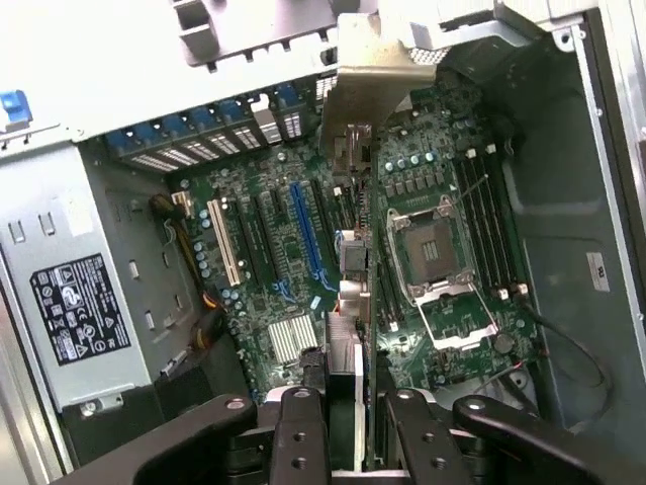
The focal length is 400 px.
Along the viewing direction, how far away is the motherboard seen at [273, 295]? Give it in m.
0.403 metres or so.
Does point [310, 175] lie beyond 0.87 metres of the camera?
No.
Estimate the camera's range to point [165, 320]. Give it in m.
Maybe 0.309 metres.
